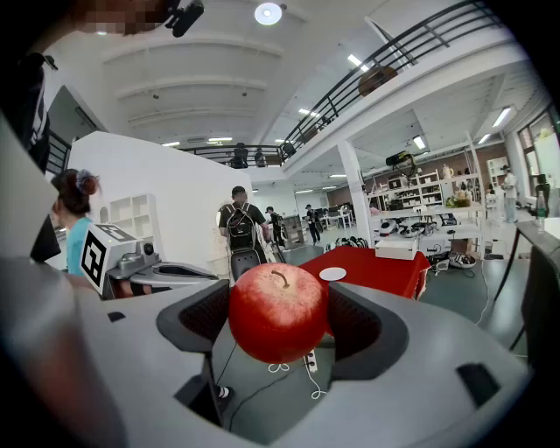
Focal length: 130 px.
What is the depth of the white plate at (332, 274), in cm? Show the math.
Actual size ≈ 15.5 cm
Edges: (319, 274), (346, 274)
Apparent size = 346 − 319 = 27 px
Distance = focal length × actual size / apparent size = 130 × 15.5 / 27 = 74.6 cm
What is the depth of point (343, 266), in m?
0.792
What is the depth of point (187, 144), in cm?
543.4
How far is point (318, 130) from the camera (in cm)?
311.7
